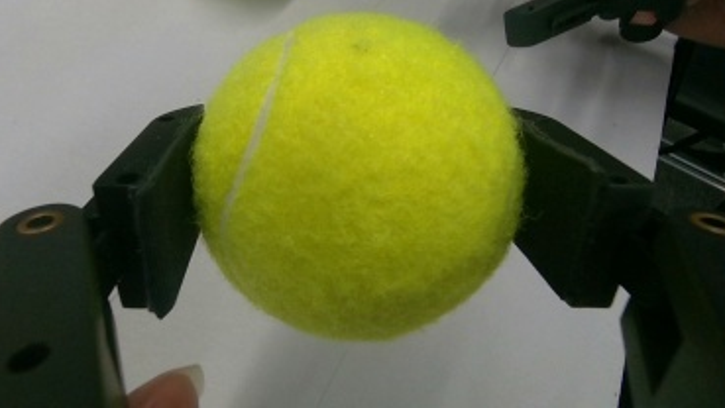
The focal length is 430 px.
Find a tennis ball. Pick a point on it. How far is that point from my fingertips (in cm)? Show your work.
Where the fingertips would meet: at (341, 154), depth ≈ 10.8 cm
Tennis ball: at (358, 169), depth ≈ 7.6 cm
Forward = object depth − fingertip depth = 7.6 − 10.8 = -3.2 cm
Right of the fingertips ≈ 0.2 cm
Down from the fingertips ≈ 0.4 cm
Total distance = √(forward² + right² + down²) = √((-3.2)² + 0.2² + 0.4²) = 3.2 cm
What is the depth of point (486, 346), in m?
0.187
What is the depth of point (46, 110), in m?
0.215
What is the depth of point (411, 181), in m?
0.077
